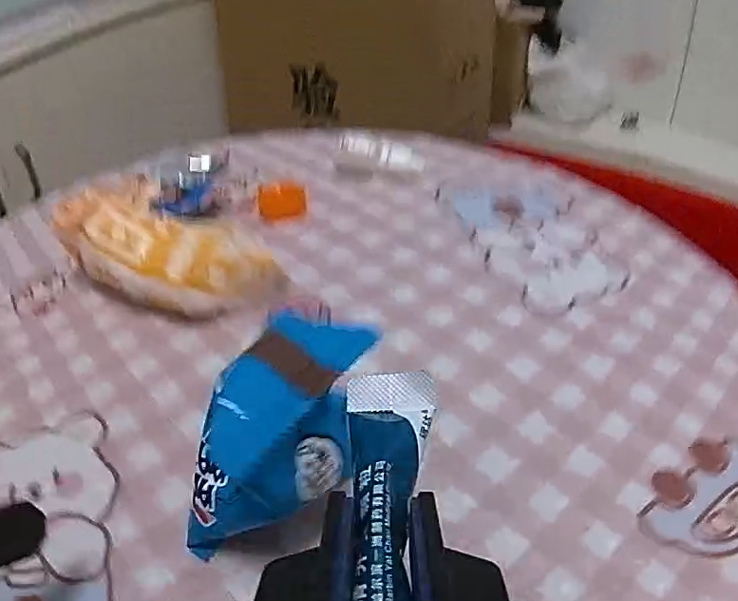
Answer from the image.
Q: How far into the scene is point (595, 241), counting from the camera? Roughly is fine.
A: Maybe 32 centimetres.
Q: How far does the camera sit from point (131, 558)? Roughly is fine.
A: 18 centimetres.
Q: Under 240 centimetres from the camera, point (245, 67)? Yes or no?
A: yes
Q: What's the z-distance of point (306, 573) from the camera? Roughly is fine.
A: Its depth is about 9 centimetres.
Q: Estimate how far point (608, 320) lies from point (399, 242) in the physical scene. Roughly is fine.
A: The distance is about 12 centimetres.
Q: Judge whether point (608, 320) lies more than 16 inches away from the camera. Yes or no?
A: no
